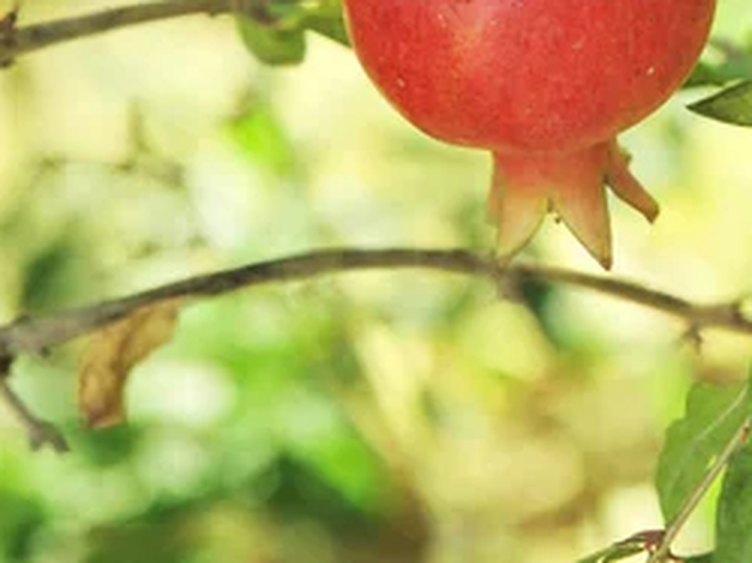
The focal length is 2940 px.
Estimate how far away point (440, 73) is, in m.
0.442
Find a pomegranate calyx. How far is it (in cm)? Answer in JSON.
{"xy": [564, 197], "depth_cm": 47.6}
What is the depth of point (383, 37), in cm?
44.8
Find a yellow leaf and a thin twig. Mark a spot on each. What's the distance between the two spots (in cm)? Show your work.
Yellow leaf: pixel (121, 359), depth ≈ 55.2 cm
Thin twig: pixel (124, 16), depth ≈ 54.0 cm
Difference across the image ≈ 6.4 cm
Depth difference = 55.2 - 54.0 = 1.2 cm
Total distance = √(difference across the image² + depth difference²) = √(6.4² + 1.2²) = 6.5 cm
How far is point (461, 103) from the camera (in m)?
0.443
